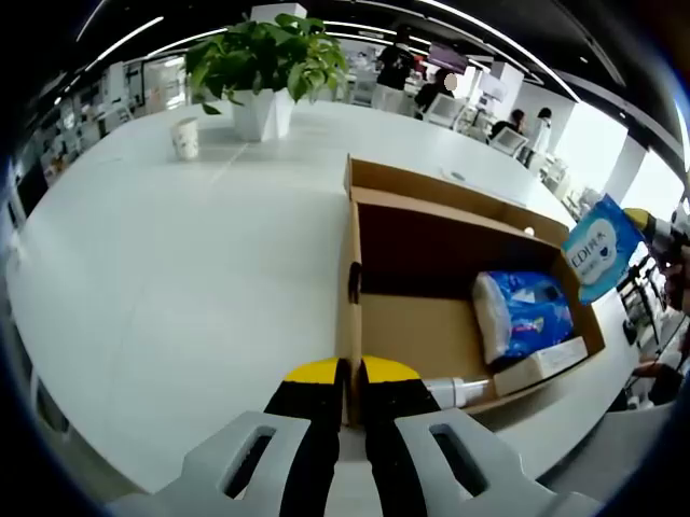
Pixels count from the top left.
viewer distance to the white bottle at pixel (458, 391):
14 cm
the white table at pixel (183, 269) distance from viewpoint:
20 cm
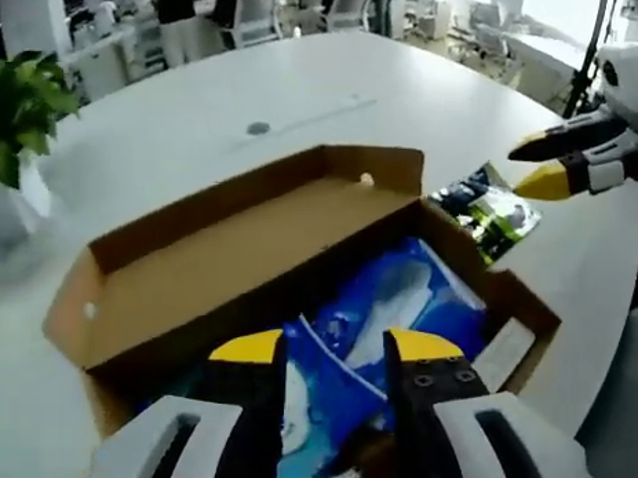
viewer distance to point (274, 61):
70 cm
the round white tabletop at pixel (342, 97) distance from viewpoint:
53 cm
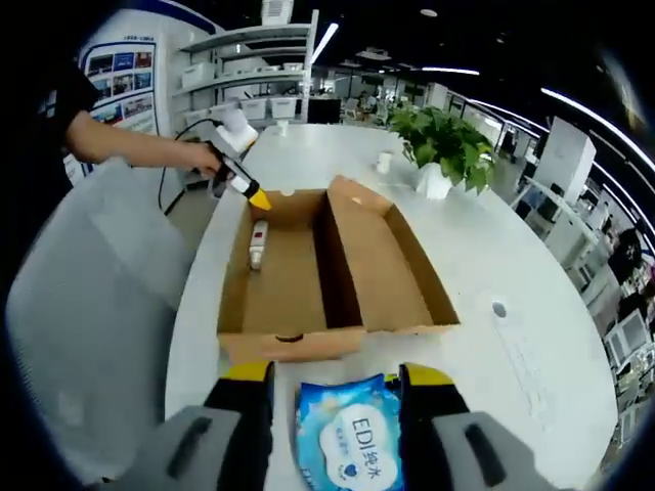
viewer distance to point (166, 341):
26 cm
point (163, 284) distance from viewpoint:
29 cm
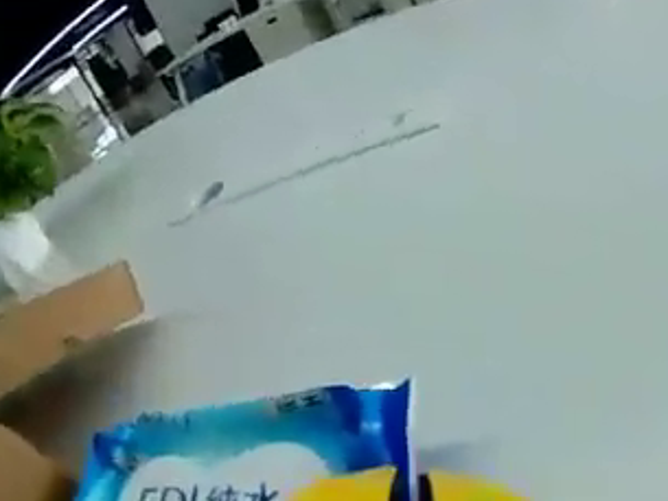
viewer distance to point (493, 462):
15 cm
point (316, 182) distance from viewpoint:
40 cm
